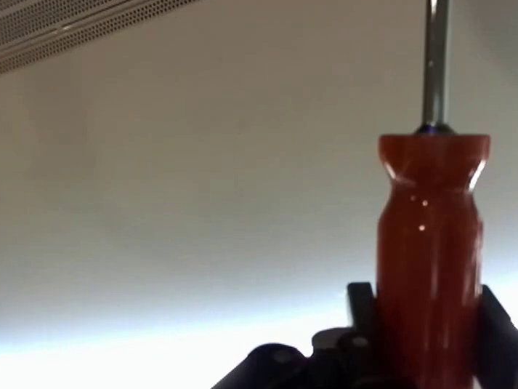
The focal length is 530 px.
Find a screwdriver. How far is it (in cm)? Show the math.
Position in the image: (431, 227)
Endpoints: (384, 210), (478, 216)
Span in pixels = √((478 - 384)² + (216 - 210)²) = 94 px
Real span ≈ 2.5 cm
Depth = focal length · real span / span in pixels = 530 · 2.5 / 94 = 14.1 cm
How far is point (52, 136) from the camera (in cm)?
49.8
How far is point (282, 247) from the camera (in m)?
0.511
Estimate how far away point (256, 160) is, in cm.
47.4
